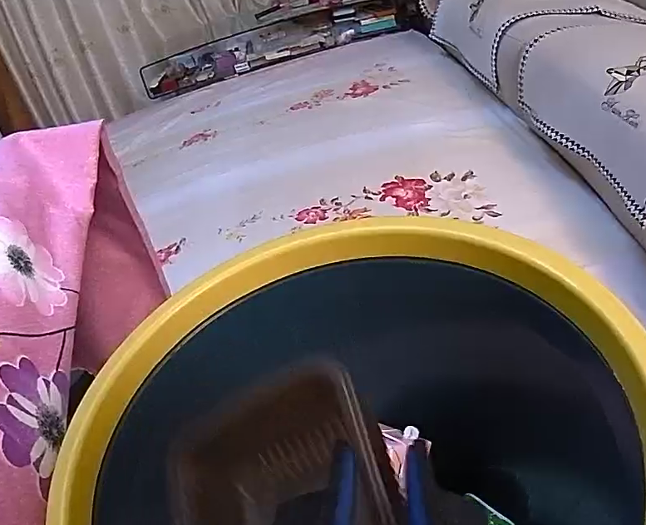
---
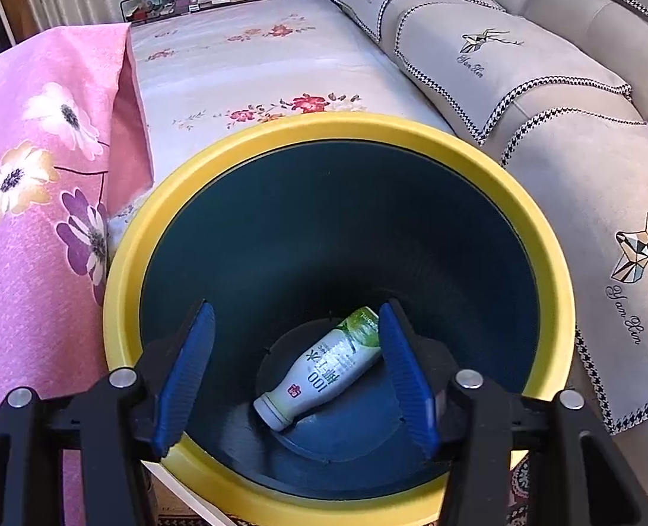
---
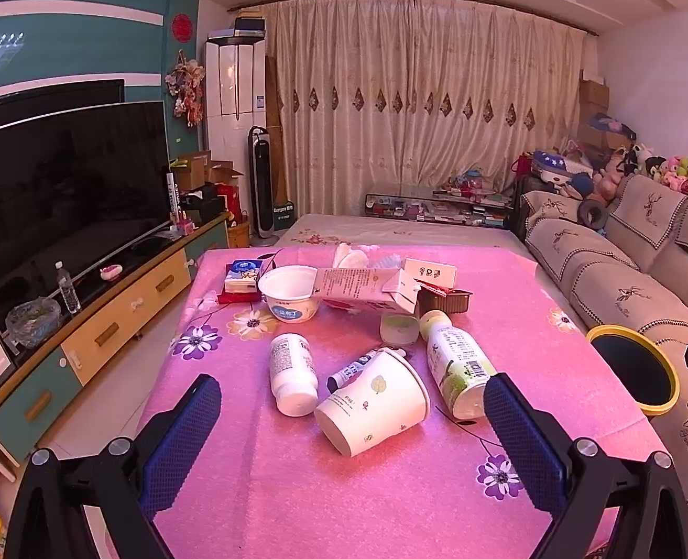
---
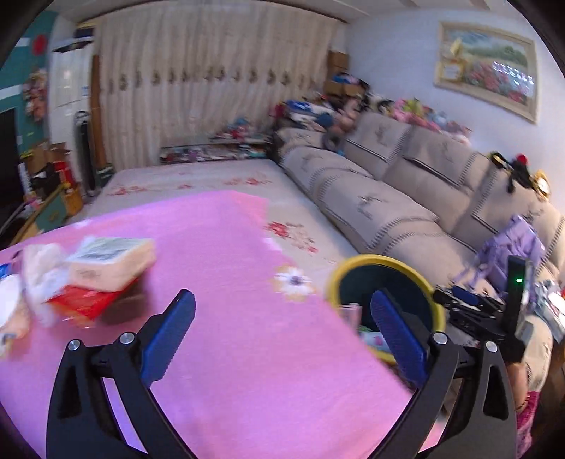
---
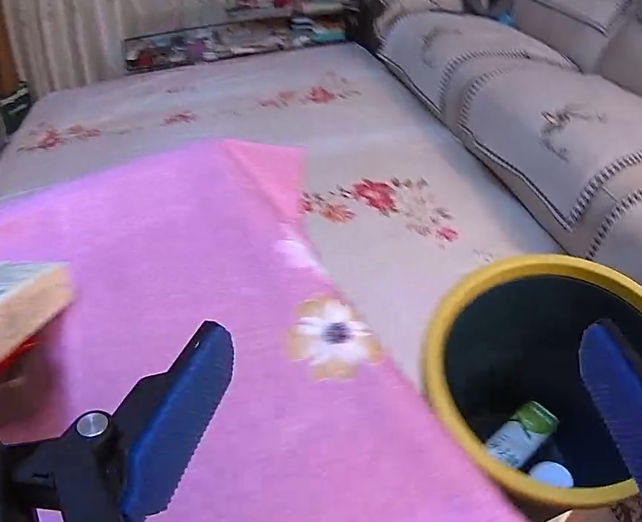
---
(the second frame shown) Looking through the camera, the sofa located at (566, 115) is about 59.0 cm away.
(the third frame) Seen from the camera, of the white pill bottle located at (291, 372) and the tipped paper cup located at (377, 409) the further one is the white pill bottle.
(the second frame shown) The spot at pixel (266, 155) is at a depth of 22.4 cm.
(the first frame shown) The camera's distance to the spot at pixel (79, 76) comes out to 245.7 cm.
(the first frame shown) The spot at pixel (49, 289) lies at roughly 26.5 cm from the camera.
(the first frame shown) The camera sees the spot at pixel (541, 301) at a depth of 19.3 cm.
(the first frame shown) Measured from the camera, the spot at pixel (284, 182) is 130.0 cm away.
